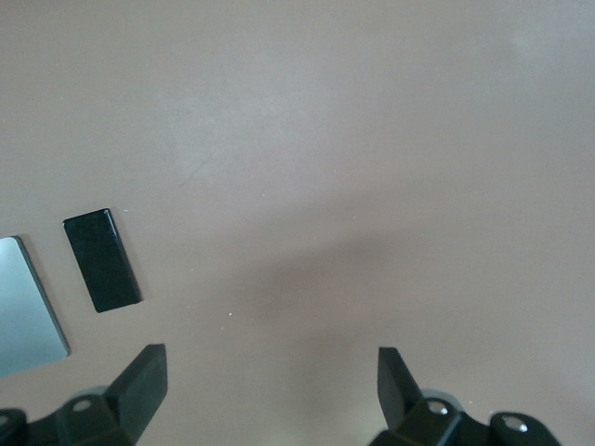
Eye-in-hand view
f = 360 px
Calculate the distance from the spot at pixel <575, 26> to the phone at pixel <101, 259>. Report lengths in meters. 0.821 meters
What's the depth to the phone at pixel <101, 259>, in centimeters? 56.0 centimeters
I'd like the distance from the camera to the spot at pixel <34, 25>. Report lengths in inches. 19.7 inches
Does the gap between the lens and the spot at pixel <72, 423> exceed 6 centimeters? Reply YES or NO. YES
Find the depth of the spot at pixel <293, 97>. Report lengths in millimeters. 542 millimeters
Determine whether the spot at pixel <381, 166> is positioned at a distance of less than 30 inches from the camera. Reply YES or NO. YES
